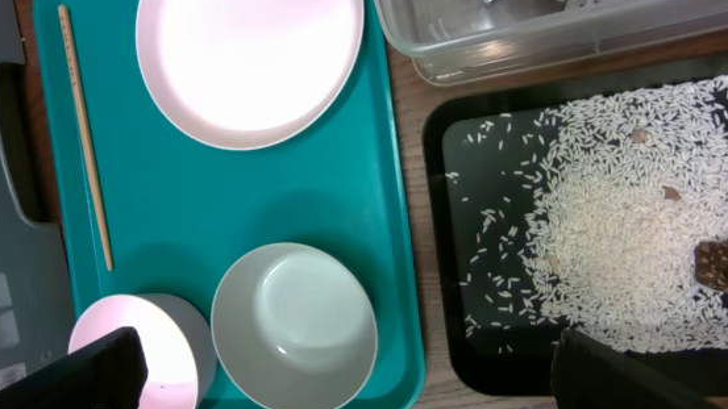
Compute the depth of the teal tray at pixel (206,203) in camera coordinates.
roughly 35.5 centimetres
how much to nudge the hand left or right for the teal tray at pixel (206,203)
left 11.8 centimetres
Shift needed to aim at the black tray at pixel (720,372), excluding any forward motion?
right 23.1 centimetres, down 13.8 centimetres
Along the direction of approach, how far does the black tray at pixel (720,372) lie ahead of the tips?
roughly 12.3 centimetres
